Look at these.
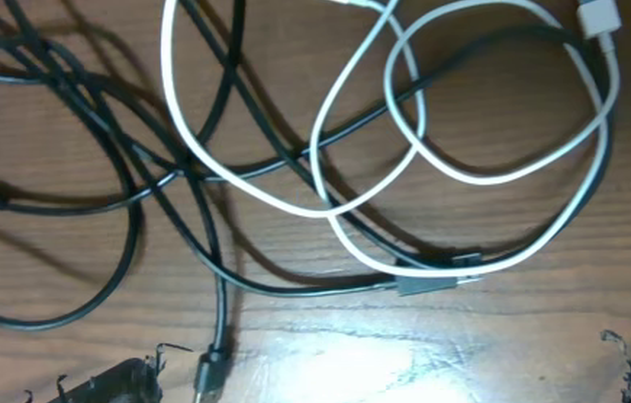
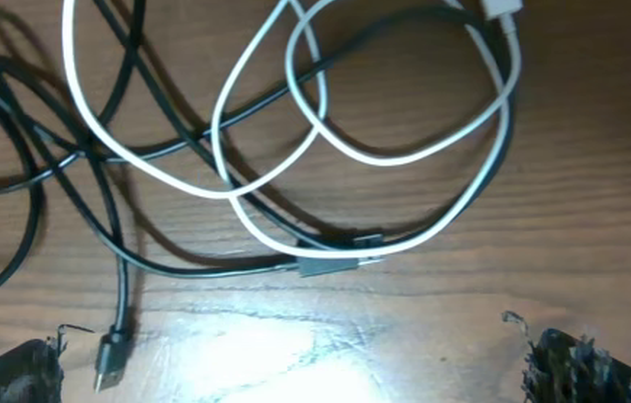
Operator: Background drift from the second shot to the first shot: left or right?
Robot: right
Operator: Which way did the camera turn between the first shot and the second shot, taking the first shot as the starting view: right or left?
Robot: right
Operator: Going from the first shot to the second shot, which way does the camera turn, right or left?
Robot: right
